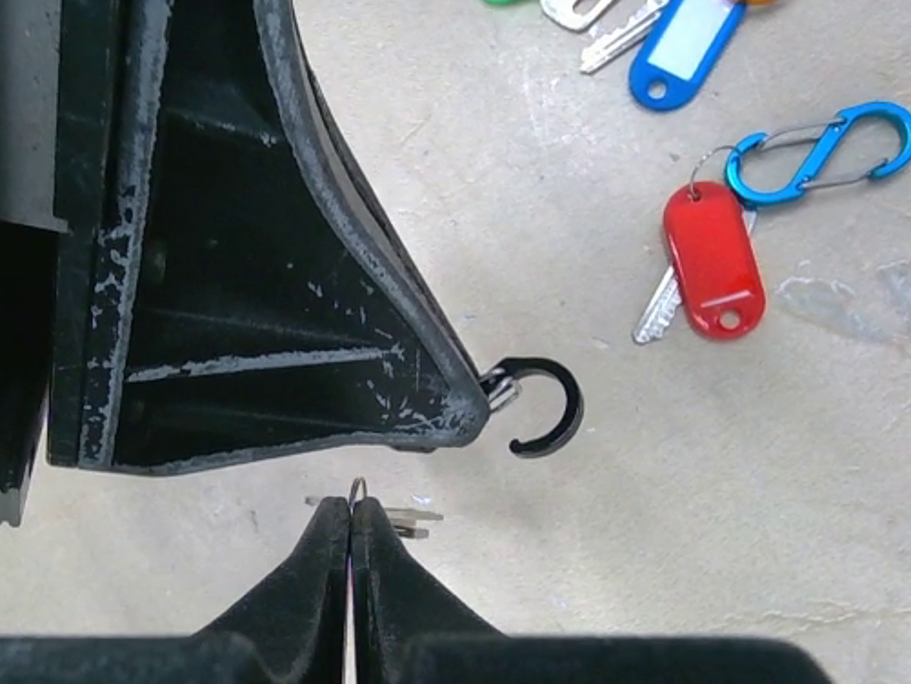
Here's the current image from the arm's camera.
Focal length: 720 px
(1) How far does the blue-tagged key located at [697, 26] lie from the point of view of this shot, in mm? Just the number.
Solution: 221
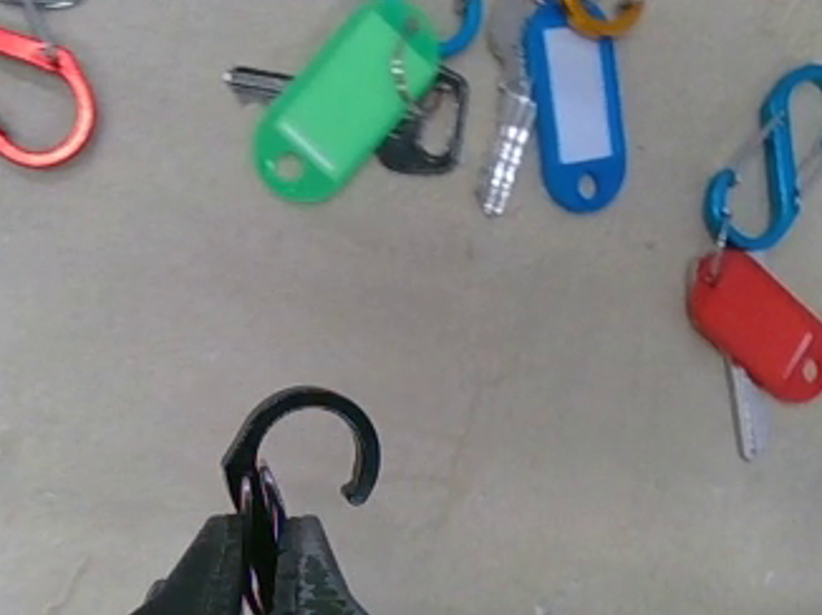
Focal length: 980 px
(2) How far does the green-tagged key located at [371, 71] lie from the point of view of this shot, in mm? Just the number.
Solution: 204
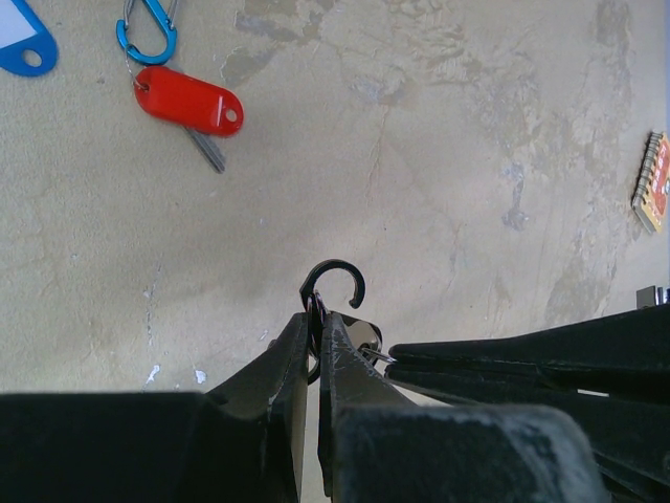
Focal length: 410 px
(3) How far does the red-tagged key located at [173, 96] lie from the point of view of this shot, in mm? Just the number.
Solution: 176
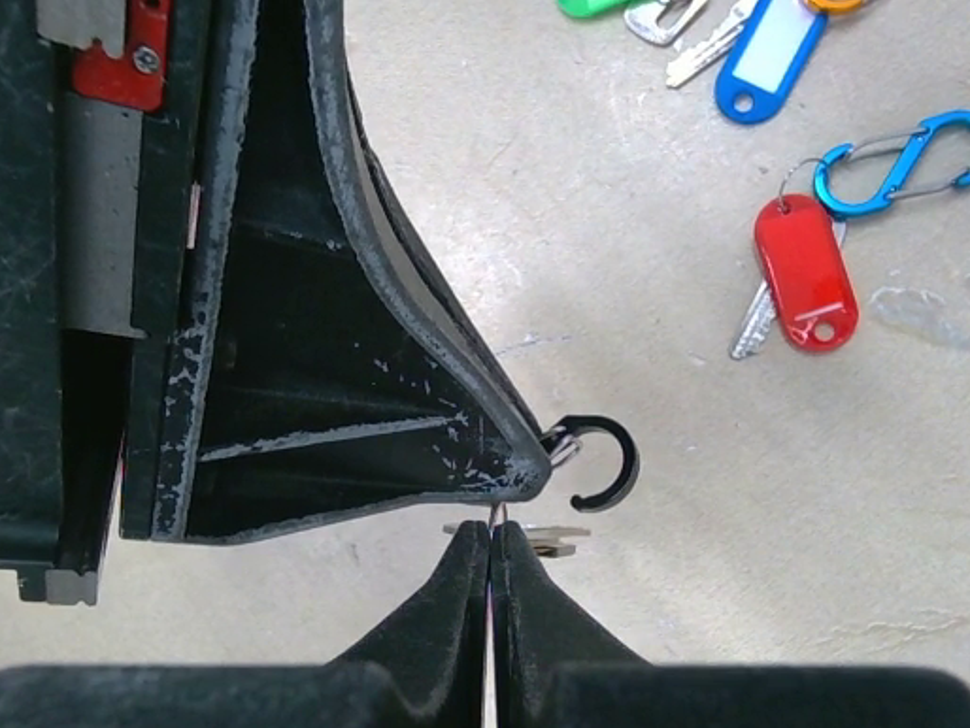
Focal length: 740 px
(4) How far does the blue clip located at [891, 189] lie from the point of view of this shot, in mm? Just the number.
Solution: 217
